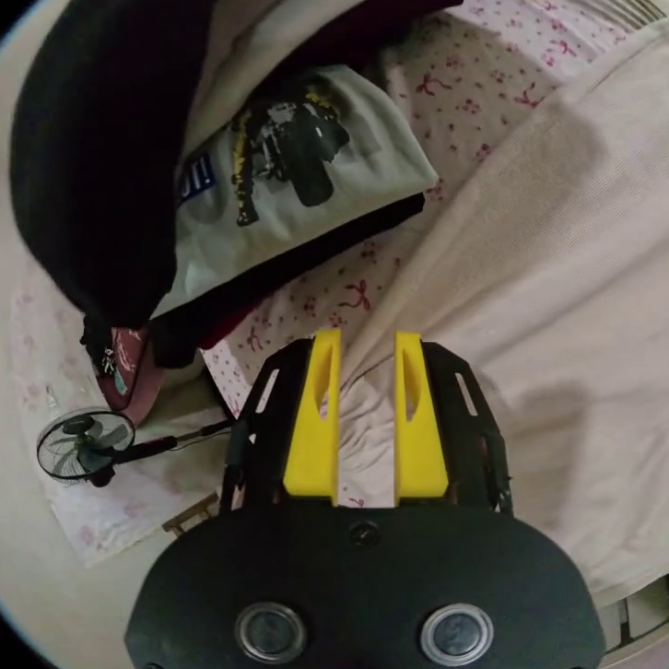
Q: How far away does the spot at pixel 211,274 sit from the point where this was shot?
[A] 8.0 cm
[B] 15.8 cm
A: [B] 15.8 cm
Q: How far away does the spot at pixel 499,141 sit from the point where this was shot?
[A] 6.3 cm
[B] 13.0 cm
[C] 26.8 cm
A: [B] 13.0 cm
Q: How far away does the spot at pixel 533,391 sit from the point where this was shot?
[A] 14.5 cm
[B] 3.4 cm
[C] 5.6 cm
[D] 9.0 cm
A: [A] 14.5 cm
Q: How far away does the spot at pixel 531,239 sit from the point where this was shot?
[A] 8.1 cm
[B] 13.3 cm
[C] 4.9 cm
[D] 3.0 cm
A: [B] 13.3 cm
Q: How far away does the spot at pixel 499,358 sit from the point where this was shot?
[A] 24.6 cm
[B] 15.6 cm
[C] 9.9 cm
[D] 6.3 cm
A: [B] 15.6 cm
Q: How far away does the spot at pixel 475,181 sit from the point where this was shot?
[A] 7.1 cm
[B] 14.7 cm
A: [B] 14.7 cm
